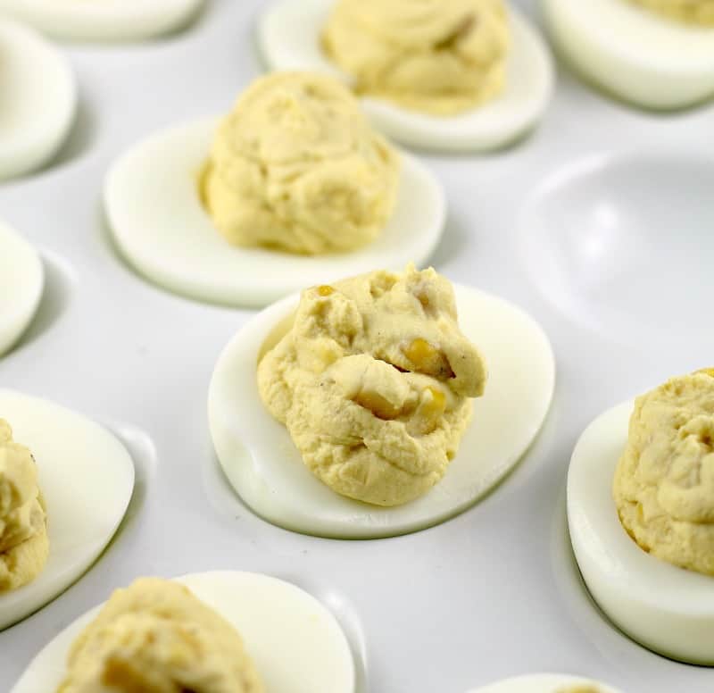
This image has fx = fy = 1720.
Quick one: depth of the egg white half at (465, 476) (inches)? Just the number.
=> 10.6
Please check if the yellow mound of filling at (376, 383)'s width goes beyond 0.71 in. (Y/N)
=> Y
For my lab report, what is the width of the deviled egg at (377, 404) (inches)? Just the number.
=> 1.6
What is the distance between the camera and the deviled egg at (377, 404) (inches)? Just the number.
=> 10.3
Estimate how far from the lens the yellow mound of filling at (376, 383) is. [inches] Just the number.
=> 10.3
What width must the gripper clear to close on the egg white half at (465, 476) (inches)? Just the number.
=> 1.6
